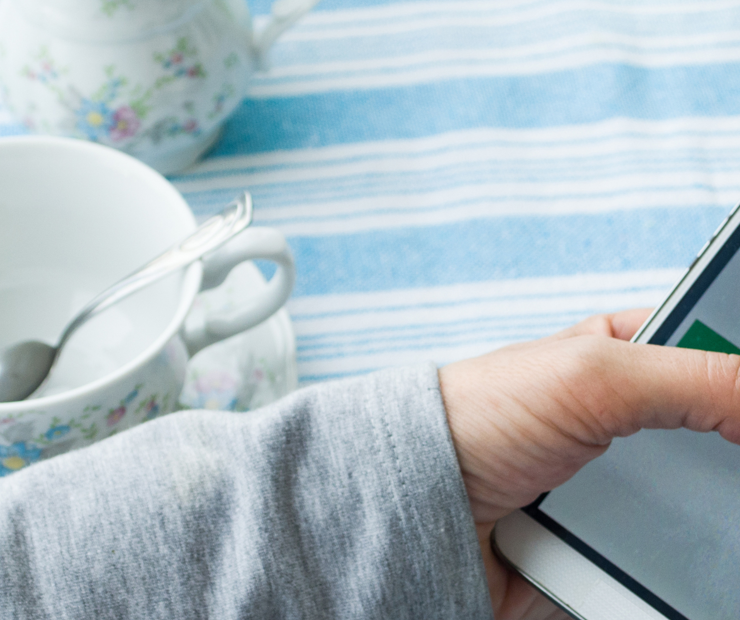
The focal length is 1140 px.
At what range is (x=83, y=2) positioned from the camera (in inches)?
16.9

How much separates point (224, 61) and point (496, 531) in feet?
0.73

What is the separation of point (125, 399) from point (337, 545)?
3.4 inches

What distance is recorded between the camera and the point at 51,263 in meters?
0.43

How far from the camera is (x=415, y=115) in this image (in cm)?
50

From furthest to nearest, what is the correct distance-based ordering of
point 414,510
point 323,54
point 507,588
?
point 323,54, point 507,588, point 414,510

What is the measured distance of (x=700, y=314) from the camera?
0.35m

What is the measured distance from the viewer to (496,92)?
499 millimetres

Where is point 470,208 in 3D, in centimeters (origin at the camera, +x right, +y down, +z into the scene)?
(4, -4, 46)

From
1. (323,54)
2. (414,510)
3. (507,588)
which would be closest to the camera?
(414,510)

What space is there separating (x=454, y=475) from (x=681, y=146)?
0.75 feet

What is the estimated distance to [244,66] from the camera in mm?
470

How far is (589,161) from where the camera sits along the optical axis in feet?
1.55

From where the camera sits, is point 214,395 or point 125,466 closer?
point 125,466

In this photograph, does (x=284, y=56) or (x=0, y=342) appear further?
(x=284, y=56)

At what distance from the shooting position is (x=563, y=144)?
480mm

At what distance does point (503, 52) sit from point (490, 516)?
9.6 inches

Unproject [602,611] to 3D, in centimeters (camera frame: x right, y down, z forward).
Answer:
(7, 9, 33)

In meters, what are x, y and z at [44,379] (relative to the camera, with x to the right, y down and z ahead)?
(-0.11, 0.02, 0.41)

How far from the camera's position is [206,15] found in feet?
1.47

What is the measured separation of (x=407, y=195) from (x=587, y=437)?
18 cm

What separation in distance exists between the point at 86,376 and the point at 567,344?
0.62 feet
